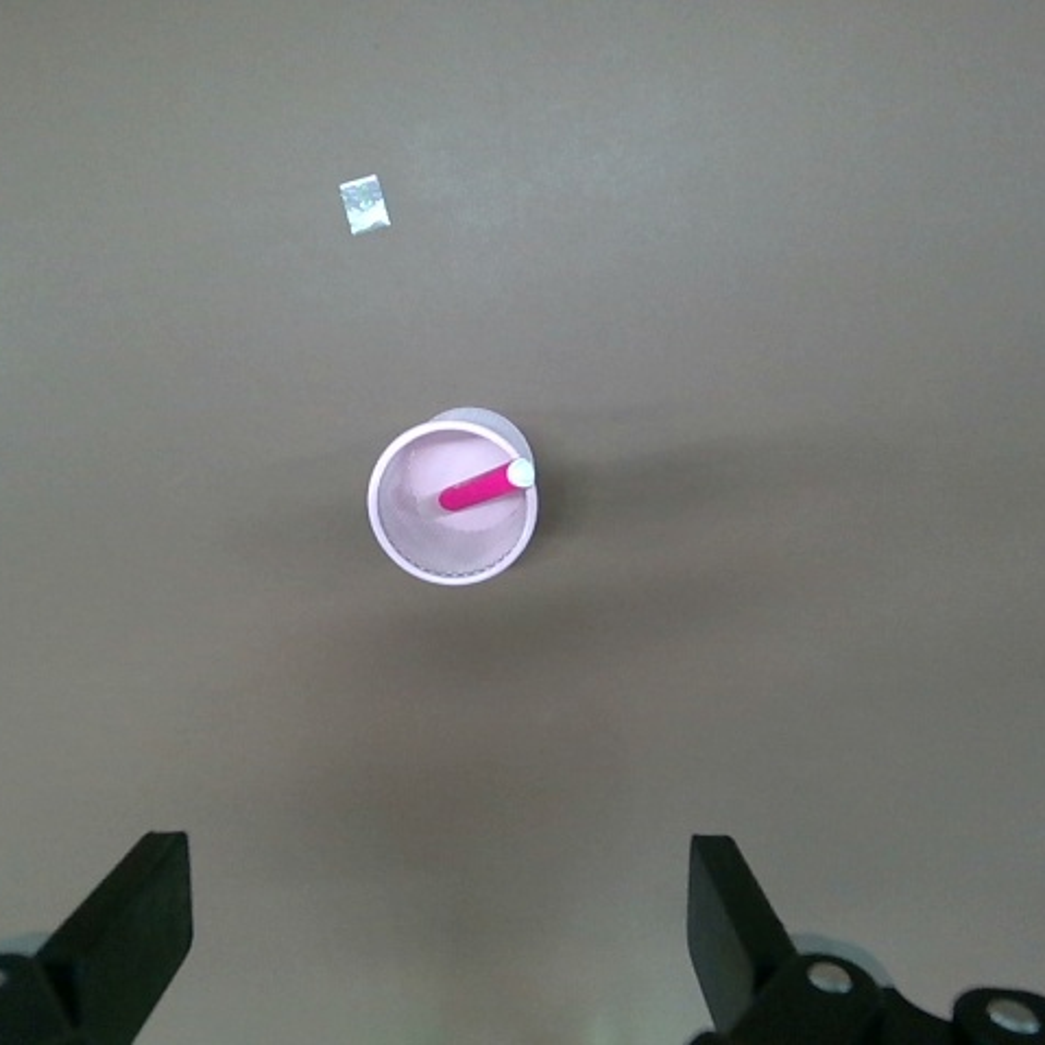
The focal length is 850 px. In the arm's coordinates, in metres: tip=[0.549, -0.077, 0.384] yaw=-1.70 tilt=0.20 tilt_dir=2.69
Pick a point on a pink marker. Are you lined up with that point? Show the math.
Pink marker: at (513, 476)
Spot straight below the gripper: (519, 461)
Gap right in the image ~ 0.001 m
Gap up in the image ~ 0.013 m
Image right, in the arm's axes = (cos(yaw), sin(yaw)) = (cos(-1.70), sin(-1.70)) = (-0.129, -0.992)
Image up, in the arm's axes = (-sin(yaw), cos(yaw)) = (0.992, -0.129)
Move = gap right * image right + gap up * image up = 0.001 * (-0.129, -0.992) + 0.013 * (0.992, -0.129) = (0.013, -0.003) m
New position = tip + move = (0.549, -0.077) + (0.013, -0.003) = (0.562, -0.080) m
Distance to move = sqrt(0.013**2 + (-0.003)**2) = 0.013 m
Lined up (within 0.02 m)? 0.013 < 0.02, so yes
